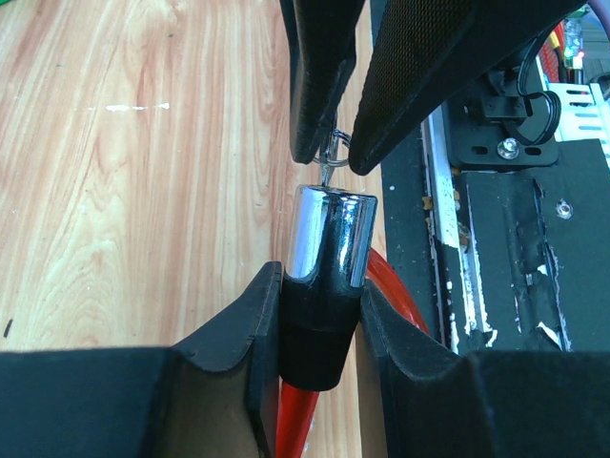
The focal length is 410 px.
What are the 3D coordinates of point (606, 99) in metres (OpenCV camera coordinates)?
(0.215, -0.092, 0.279)

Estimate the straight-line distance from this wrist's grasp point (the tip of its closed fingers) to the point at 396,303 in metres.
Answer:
0.081

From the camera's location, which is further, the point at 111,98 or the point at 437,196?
the point at 111,98

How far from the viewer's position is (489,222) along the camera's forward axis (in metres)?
0.248

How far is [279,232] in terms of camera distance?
25.0 centimetres

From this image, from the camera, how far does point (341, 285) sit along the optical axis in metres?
0.115

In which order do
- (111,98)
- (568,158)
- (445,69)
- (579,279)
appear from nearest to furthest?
(445,69) → (579,279) → (568,158) → (111,98)

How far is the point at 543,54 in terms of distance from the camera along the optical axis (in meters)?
0.304

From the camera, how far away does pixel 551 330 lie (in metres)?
0.220

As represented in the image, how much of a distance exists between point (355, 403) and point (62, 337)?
163mm

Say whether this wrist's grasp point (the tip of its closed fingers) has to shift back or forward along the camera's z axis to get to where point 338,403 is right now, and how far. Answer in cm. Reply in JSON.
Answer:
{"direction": "forward", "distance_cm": 6.3}

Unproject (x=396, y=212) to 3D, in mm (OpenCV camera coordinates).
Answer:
(62, -11, 273)

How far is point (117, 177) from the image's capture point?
268mm

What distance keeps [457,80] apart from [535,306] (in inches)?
7.60

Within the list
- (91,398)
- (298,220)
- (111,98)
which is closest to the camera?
(91,398)

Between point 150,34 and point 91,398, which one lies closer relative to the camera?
point 91,398

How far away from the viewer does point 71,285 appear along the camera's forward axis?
24.2 centimetres

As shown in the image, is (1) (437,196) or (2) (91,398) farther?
(1) (437,196)

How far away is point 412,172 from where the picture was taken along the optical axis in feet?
0.934

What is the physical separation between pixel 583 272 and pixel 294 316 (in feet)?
0.657

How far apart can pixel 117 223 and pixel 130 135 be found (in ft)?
0.210

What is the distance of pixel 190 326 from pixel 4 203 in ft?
0.475

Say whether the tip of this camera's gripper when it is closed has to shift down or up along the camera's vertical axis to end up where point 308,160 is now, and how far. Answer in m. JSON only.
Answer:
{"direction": "up", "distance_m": 0.039}

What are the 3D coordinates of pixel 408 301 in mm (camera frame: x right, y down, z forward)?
(56, 39, 218)

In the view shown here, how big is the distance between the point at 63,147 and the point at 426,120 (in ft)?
0.807

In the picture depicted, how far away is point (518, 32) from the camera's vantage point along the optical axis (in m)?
0.067

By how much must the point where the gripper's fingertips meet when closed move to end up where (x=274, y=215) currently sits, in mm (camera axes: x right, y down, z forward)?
(-26, -28, 105)
